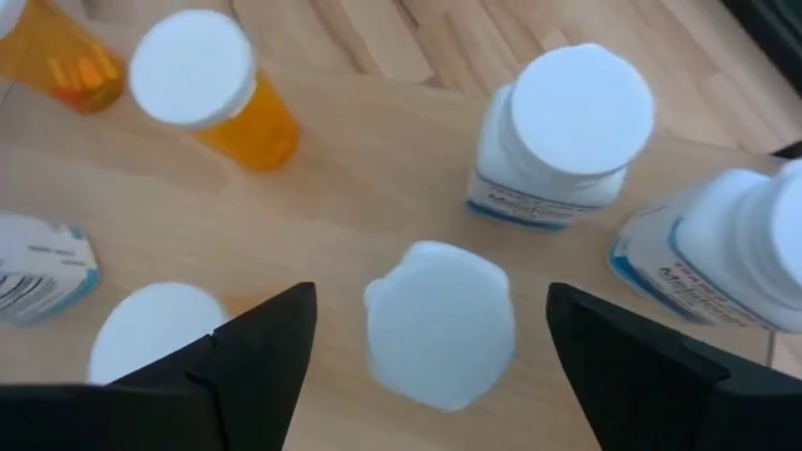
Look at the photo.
Q1. Taking rightward in the camera view as positive, is the sideways position of the white bottle at <36, 262> minus that of the gripper positive or negative?
A1. negative

Q2. If the camera image were accidentally flipped horizontally twice, which side of the gripper would the white bottle at <36, 262> be on, left or right?
A2. left

